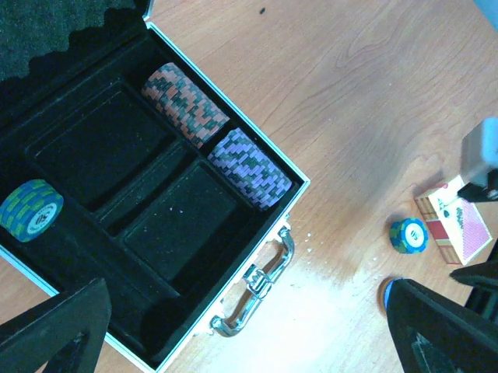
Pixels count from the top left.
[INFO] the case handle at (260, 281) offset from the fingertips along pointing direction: 132 millimetres.
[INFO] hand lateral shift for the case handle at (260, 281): 11 millimetres right.
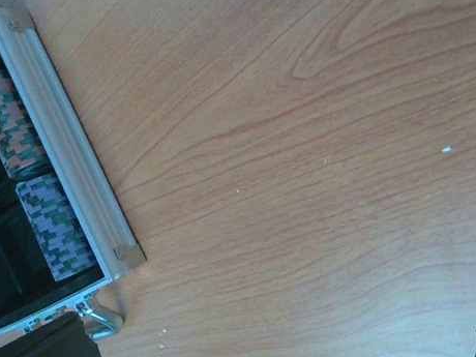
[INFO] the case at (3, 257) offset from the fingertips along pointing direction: 225 millimetres.
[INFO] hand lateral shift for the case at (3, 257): 254 millimetres left.
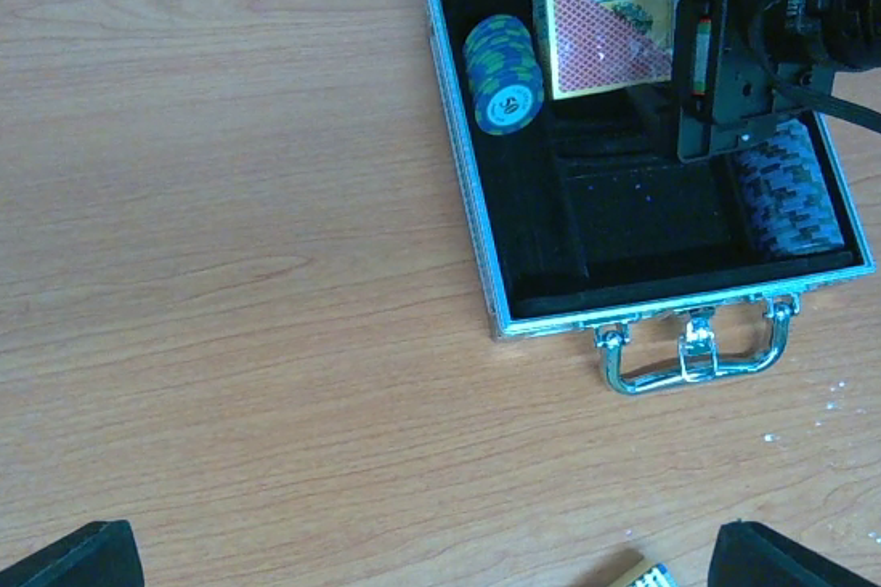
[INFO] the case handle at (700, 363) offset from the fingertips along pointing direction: 225 millimetres.
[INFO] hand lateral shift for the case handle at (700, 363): 147 millimetres right.
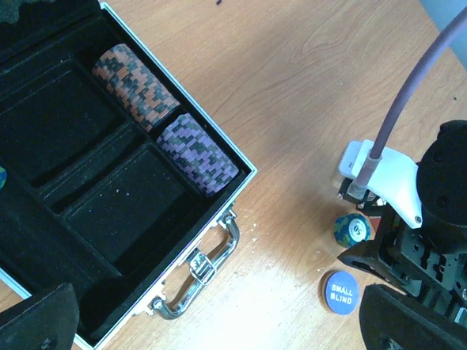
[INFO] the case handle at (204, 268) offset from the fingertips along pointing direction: 146 millimetres.
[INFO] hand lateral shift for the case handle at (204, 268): 12 millimetres left.
